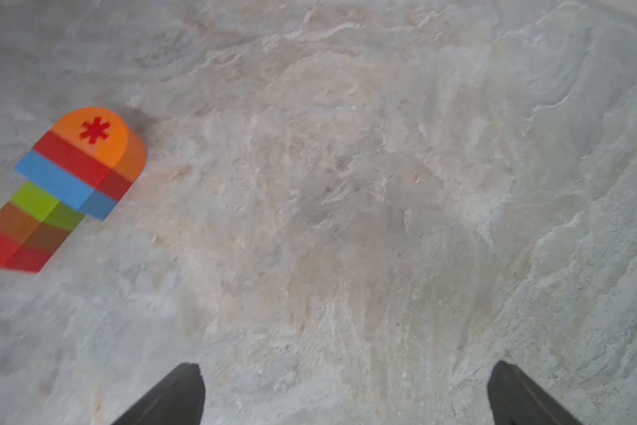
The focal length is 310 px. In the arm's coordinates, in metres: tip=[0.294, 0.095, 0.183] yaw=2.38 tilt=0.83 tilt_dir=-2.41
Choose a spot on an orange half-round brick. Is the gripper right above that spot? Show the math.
Orange half-round brick: pixel (92, 129)
Going straight down, the gripper lands at: (327, 346)
Error right in the image ≈ -0.199 m
Error up in the image ≈ 0.154 m
Image right, in the arm's axes = (cos(yaw), sin(yaw)) = (cos(2.38), sin(2.38)) = (-0.724, 0.690)
Image up, in the arm's axes = (-sin(yaw), cos(yaw)) = (-0.690, -0.724)
Move = error right * image right + error up * image up = -0.199 * (-0.724, 0.690) + 0.154 * (-0.690, -0.724) = (0.038, -0.249) m
Goal = tip + move = (0.294, 0.095) + (0.038, -0.249) = (0.332, -0.154) m
Distance to move = sqrt(0.038^2 + (-0.249)^2) = 0.252 m
Lined up (within 0.02 m)? 0.252 >= 0.02, so no
